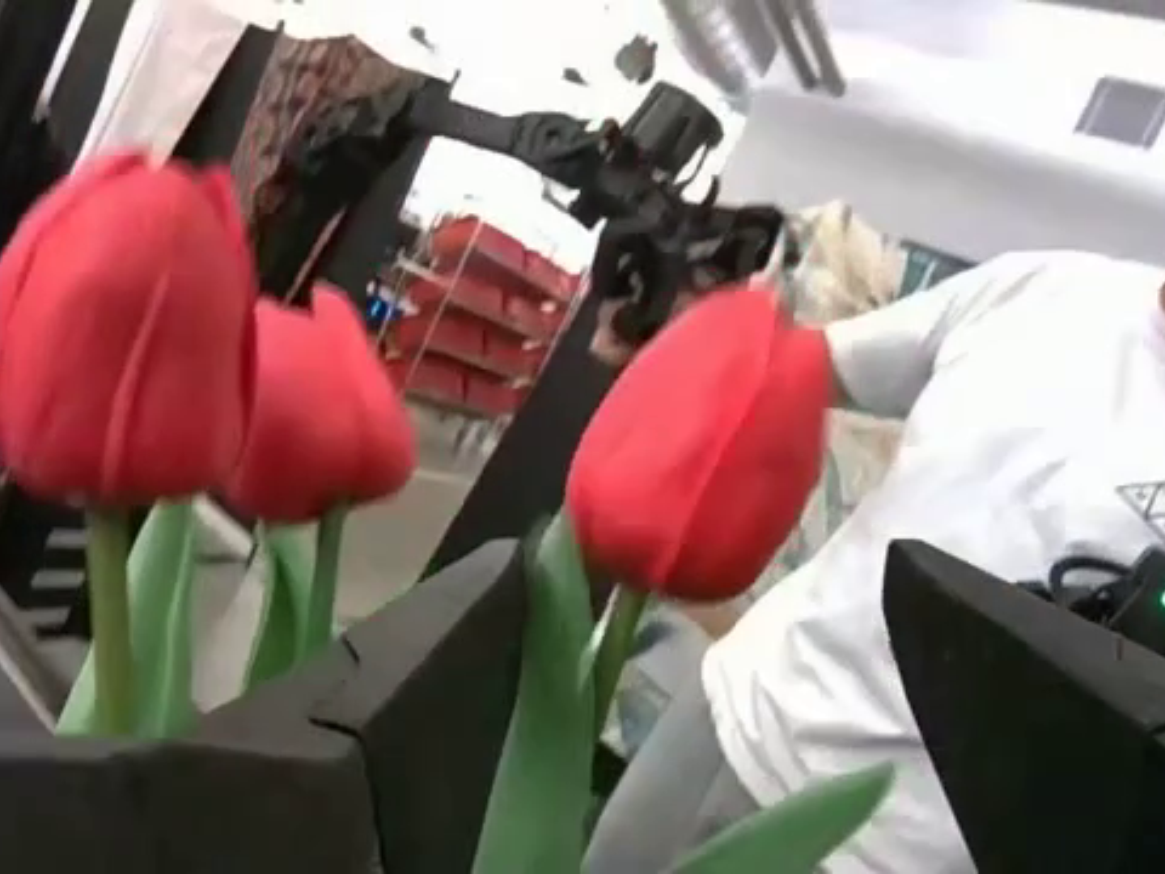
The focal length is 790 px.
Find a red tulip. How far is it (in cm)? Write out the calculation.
Pixel: (117, 326)
Edge pixels: (102, 504), (135, 156)
Size in the image = sqrt((135 - 102)**2 + (504 - 156)**2) = 350 px
Physical size ~ 4.6 cm
Distance = focal length * physical size / size in the image = 790 * 4.6 / 350 = 10.4 cm
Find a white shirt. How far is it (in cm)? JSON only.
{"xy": [1110, 438], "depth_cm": 66.5}
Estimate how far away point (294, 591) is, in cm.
14.3
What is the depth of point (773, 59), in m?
3.598
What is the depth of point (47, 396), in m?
0.096
